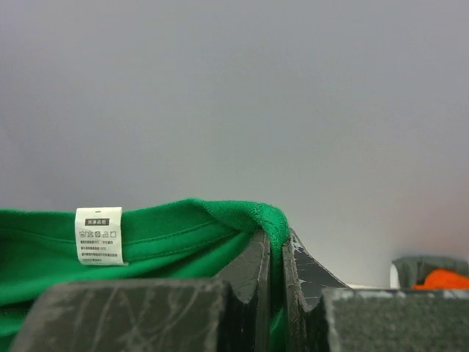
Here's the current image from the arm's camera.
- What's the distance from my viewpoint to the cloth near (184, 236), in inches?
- approximately 6.4 inches
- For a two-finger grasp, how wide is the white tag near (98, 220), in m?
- approximately 0.024 meters
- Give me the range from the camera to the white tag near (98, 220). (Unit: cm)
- approximately 16.5 centimeters
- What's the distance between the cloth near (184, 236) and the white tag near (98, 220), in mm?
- approximately 46 millimeters
